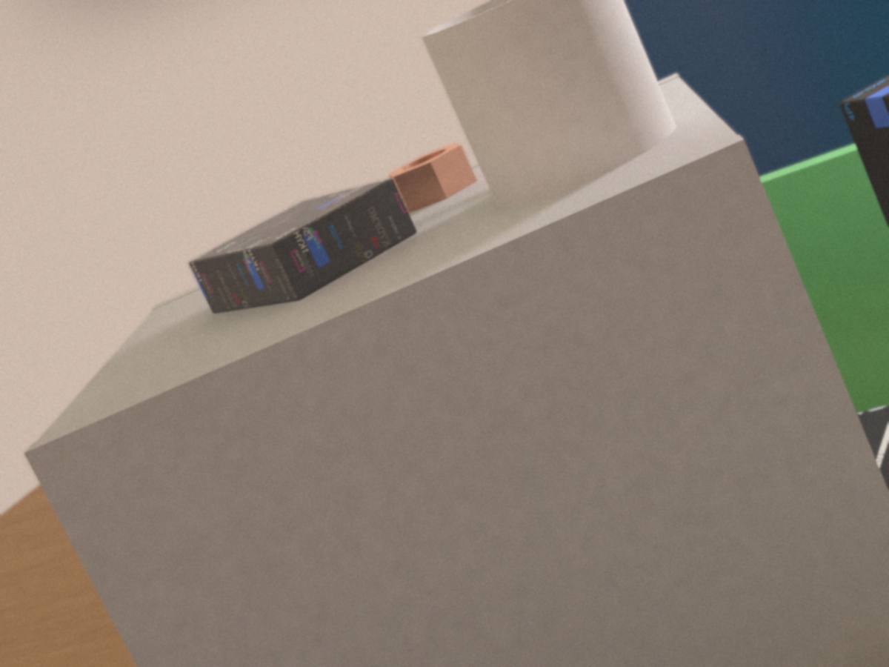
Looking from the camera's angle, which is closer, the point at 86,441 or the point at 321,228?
the point at 86,441

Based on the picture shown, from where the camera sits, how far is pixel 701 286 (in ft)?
2.192

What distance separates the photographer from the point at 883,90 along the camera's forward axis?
0.793 metres

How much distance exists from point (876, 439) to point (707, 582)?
0.313 metres

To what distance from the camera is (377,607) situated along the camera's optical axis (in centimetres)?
70.7

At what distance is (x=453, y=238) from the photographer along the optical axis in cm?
73.3

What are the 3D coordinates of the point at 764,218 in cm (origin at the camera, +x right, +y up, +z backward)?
(12.5, 4.5, -66.1)

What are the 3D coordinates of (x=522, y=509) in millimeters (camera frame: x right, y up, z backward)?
(32, -72, -694)

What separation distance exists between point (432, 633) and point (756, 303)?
0.193 metres

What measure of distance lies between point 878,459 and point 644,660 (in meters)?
0.293

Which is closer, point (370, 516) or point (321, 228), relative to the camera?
point (370, 516)

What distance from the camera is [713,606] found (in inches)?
27.60

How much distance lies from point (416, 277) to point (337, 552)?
4.73 inches

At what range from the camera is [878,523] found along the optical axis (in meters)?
0.689

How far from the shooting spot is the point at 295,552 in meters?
0.702

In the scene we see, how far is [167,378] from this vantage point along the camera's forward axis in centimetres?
71.7
